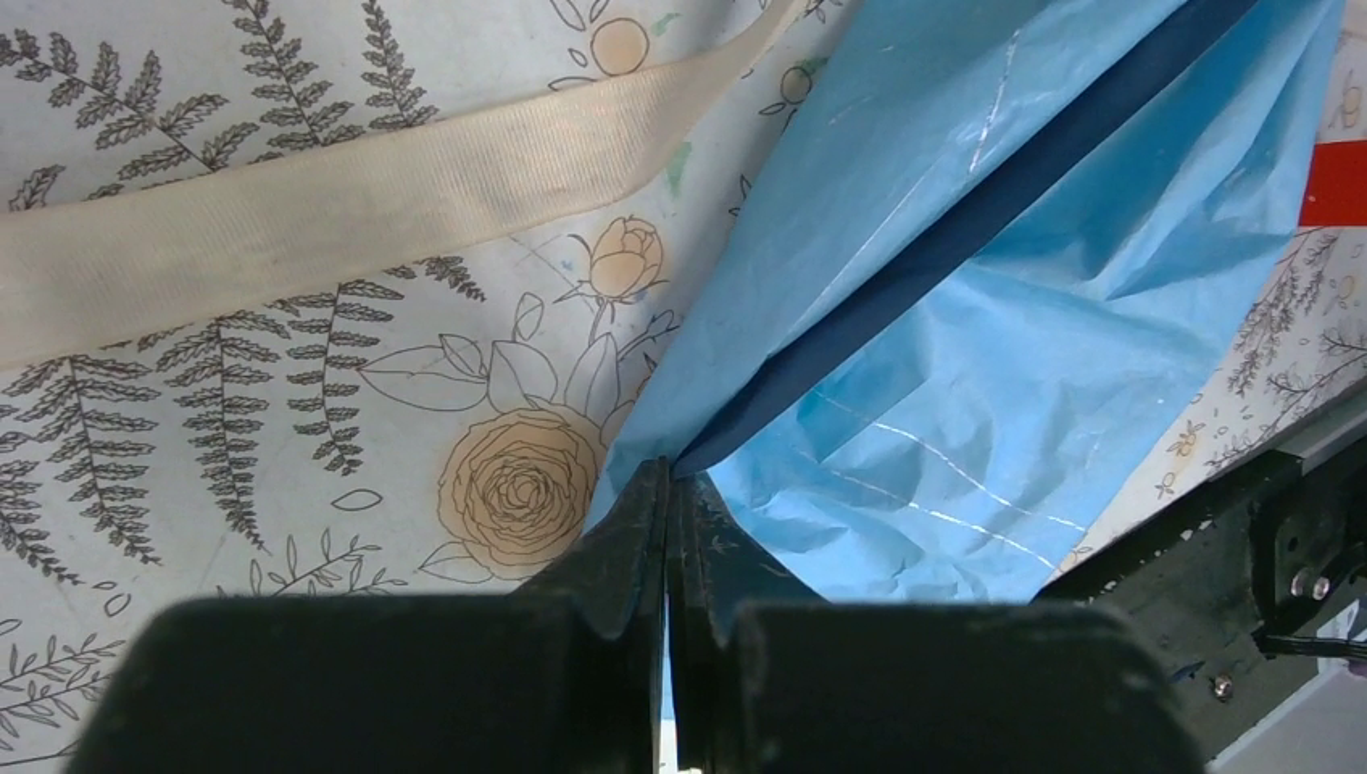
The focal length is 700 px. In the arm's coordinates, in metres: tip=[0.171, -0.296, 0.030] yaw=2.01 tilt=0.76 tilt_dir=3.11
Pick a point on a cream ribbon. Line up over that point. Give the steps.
Cream ribbon: at (144, 262)
Spot straight below the gripper: (645, 456)
Error right in the picture ~ -0.094 m
Error up in the picture ~ 0.047 m
Picture right, in the arm's axes = (cos(yaw), sin(yaw)) = (cos(2.01), sin(2.01)) = (-0.425, 0.905)
Picture up, in the arm's axes = (-sin(yaw), cos(yaw)) = (-0.905, -0.425)
Move = error right * picture right + error up * picture up = -0.094 * (-0.425, 0.905) + 0.047 * (-0.905, -0.425) = (-0.003, -0.105) m
New position = tip + move = (0.171, -0.296) + (-0.003, -0.105) = (0.168, -0.401) m
Distance to move = sqrt((-0.003)**2 + (-0.105)**2) = 0.105 m
Lined up before moving (within 0.02 m)? 0.105 >= 0.02, so no
